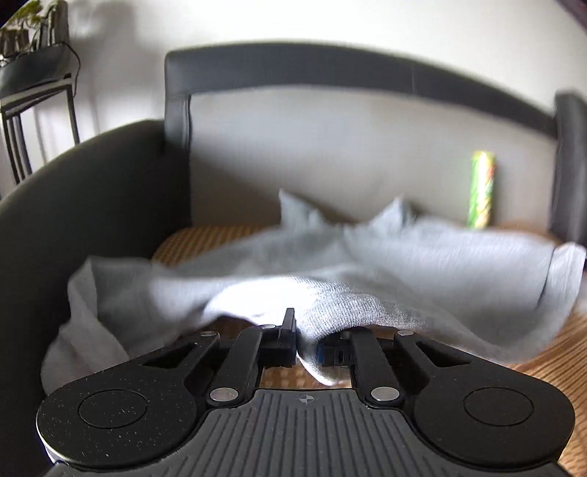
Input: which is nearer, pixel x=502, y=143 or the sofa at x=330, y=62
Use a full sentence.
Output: Comparing pixel x=502, y=143 with the sofa at x=330, y=62, the nearer to the camera is the sofa at x=330, y=62.
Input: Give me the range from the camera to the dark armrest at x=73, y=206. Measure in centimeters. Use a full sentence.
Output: The z-distance from the camera to the dark armrest at x=73, y=206 is 30.5 cm.
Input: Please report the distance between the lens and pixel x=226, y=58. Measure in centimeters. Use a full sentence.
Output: From where the picture was taken, pixel x=226, y=58 is about 48.6 cm away.
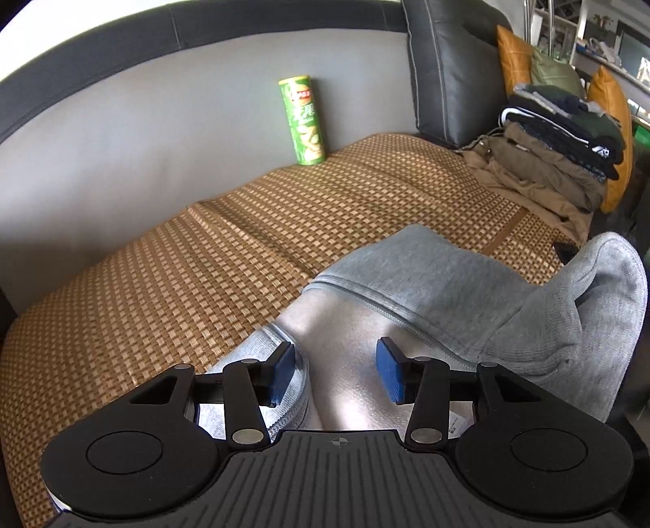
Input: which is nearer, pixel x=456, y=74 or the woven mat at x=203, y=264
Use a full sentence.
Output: Comparing pixel x=456, y=74 with the woven mat at x=203, y=264, the nearer to the camera is the woven mat at x=203, y=264.
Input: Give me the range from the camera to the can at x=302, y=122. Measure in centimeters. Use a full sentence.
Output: The z-distance from the camera to the can at x=302, y=122 is 60.6 cm.
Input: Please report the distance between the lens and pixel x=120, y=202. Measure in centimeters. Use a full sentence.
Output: From where the picture was taken, pixel x=120, y=202 is about 47.4 cm away.
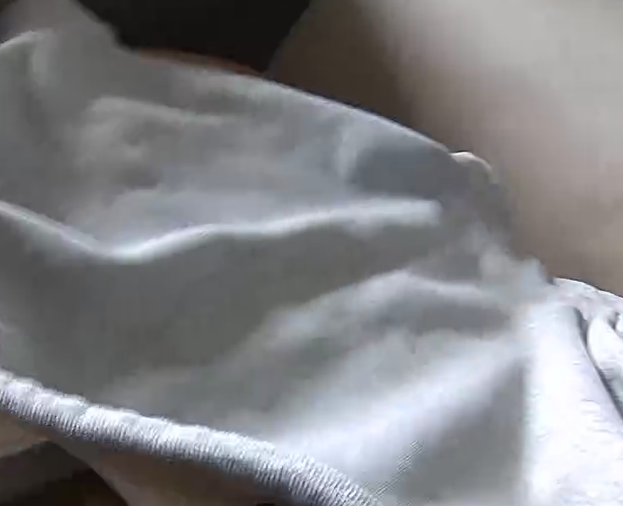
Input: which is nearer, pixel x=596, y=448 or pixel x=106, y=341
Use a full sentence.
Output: Comparing pixel x=596, y=448 with pixel x=106, y=341, the nearer to the camera is pixel x=106, y=341.
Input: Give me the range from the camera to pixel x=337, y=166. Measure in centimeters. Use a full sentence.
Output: The z-distance from the camera to pixel x=337, y=166 is 42.8 cm.
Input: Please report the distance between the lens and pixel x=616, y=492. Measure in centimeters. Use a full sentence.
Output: From where the picture was taken, pixel x=616, y=492 is about 25.6 cm away.
